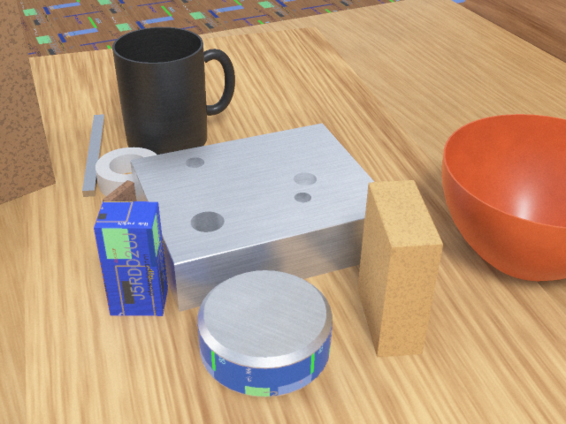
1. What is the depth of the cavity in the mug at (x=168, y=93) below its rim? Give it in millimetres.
90
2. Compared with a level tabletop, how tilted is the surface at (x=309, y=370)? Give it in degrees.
90
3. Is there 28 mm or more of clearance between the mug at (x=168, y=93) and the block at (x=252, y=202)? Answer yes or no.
Yes.
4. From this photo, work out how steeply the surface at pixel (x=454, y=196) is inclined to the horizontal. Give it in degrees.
82
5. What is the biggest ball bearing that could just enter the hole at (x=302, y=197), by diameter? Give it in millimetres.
13
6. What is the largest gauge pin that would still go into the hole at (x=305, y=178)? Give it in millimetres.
18
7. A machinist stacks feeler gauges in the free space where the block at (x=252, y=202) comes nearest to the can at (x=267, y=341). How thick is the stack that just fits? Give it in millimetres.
11
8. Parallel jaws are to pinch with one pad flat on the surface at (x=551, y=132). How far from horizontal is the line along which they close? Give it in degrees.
8
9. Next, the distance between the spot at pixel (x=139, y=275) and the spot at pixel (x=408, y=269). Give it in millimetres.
175
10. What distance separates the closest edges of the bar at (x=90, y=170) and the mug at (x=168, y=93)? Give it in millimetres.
23
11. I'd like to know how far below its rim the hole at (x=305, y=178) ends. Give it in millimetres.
5
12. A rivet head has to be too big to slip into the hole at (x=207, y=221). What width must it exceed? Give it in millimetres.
24
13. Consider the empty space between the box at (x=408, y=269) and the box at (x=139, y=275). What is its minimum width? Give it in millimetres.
137
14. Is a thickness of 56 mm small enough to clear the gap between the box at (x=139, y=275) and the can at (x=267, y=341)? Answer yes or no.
No.
